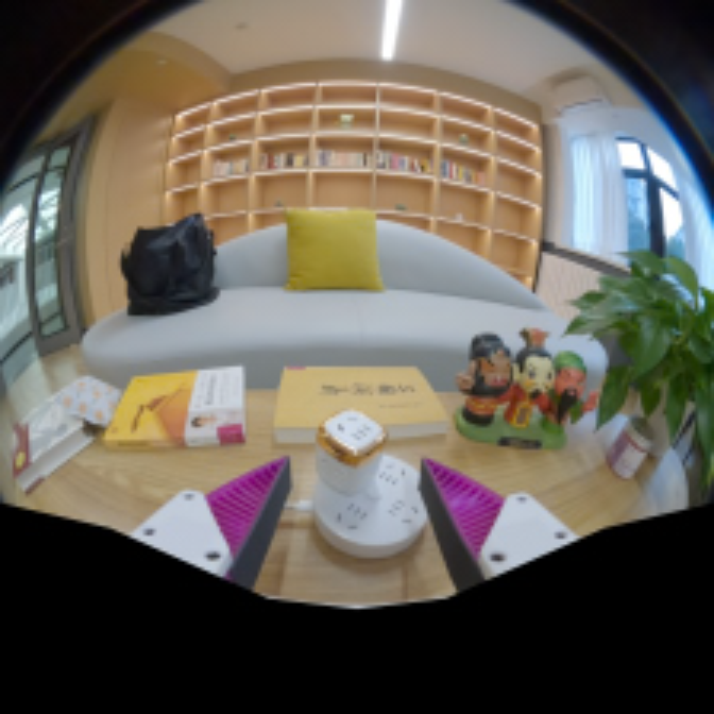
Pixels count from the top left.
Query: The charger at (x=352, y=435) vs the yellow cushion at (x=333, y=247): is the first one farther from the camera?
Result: no
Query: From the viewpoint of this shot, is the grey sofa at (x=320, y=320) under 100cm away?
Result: yes
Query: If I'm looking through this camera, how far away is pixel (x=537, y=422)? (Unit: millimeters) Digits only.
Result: 320
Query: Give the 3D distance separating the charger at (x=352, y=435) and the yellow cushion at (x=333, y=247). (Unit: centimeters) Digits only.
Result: 100.7
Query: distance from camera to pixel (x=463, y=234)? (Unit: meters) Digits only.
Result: 2.450
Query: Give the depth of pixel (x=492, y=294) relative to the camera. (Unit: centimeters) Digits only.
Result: 118.0
